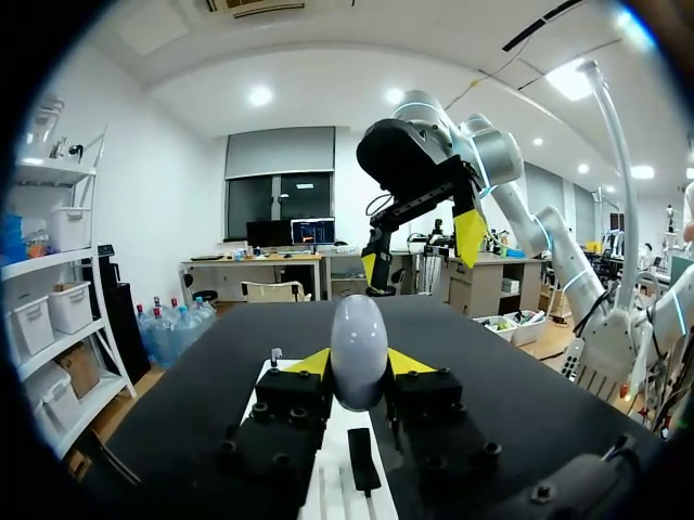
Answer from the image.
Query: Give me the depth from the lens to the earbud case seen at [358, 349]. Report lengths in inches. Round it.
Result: 4in.
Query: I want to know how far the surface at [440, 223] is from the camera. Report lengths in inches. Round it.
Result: 88in.
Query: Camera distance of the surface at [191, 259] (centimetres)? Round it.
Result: 223cm.
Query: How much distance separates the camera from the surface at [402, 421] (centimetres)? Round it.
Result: 7cm.
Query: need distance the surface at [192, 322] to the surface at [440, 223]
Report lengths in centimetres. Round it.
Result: 242cm.
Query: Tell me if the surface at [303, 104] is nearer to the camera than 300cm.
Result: Yes.
